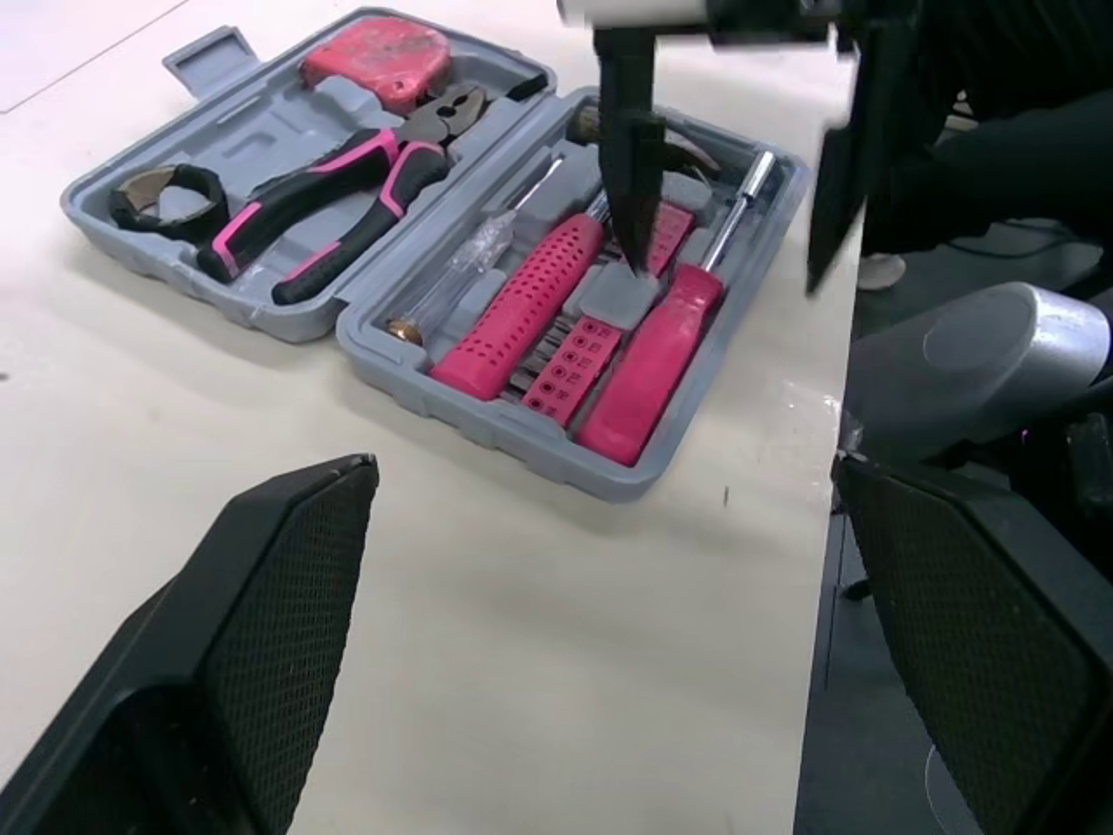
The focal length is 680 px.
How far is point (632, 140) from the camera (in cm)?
21.2
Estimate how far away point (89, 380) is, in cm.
22.6
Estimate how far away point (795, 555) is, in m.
0.213
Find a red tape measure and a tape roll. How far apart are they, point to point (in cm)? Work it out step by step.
Red tape measure: pixel (385, 47), depth ≈ 33.1 cm
Tape roll: pixel (166, 193), depth ≈ 27.0 cm
Difference in the image plane ≈ 11.6 cm
Depth difference = 33.1 - 27.0 = 6.1 cm
Straight-line distance = √(difference in the image plane² + depth difference²) = √(11.6² + 6.1²) = 13.1 cm
